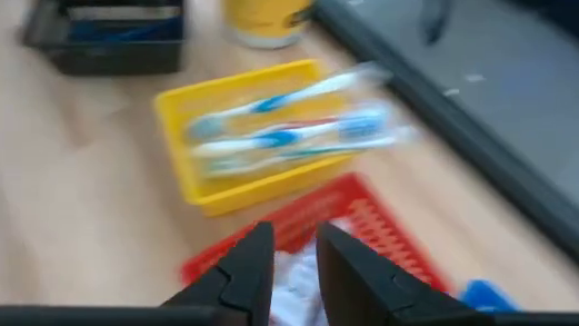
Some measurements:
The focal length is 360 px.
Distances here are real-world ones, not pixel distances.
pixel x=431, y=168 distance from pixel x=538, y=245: 113 mm
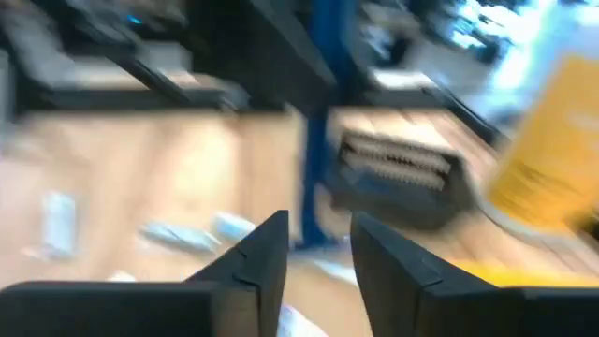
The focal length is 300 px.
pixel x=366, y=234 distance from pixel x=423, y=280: 28 mm
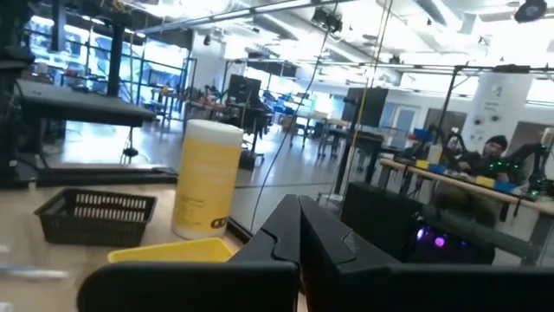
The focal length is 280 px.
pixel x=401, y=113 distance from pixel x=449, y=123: 839 mm
